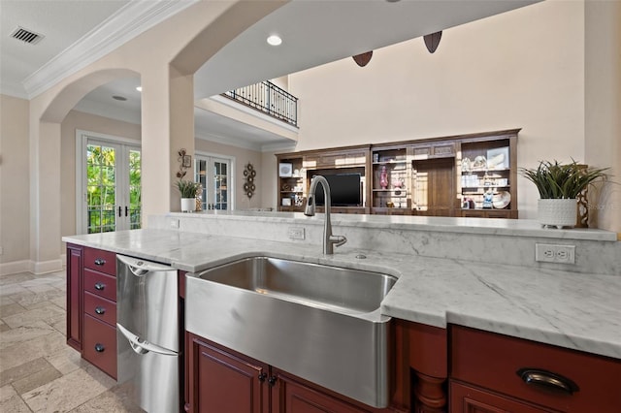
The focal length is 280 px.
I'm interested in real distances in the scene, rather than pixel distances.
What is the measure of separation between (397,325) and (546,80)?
6113 millimetres

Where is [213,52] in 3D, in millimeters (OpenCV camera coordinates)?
(-873, -1391, 2518)

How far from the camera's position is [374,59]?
6.46 m

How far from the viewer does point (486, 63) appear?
17.6ft

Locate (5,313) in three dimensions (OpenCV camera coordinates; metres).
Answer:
(-3.10, 1.09, 2.82)

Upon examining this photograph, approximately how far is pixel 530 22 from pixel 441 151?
2.70 meters

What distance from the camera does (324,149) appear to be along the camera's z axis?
6707 millimetres

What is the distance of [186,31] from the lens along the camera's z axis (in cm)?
237

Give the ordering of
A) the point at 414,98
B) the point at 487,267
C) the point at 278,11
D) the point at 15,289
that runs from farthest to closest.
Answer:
the point at 414,98
the point at 15,289
the point at 278,11
the point at 487,267

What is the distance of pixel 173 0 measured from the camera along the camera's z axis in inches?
94.0

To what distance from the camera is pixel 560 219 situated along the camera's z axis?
1.16m

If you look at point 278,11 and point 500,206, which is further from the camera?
point 500,206

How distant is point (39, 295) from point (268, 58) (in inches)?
155

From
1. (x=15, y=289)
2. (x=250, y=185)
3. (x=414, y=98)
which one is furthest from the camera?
(x=250, y=185)

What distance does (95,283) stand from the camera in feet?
6.01

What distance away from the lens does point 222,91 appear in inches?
164

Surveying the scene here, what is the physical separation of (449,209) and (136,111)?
6211 millimetres

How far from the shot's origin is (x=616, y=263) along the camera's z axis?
1063 mm

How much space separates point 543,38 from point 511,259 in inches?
230

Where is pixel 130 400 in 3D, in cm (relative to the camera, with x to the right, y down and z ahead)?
(-108, 117, 167)

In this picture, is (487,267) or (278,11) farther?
(278,11)

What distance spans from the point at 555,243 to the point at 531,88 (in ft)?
17.3

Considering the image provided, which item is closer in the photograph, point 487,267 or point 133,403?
point 487,267
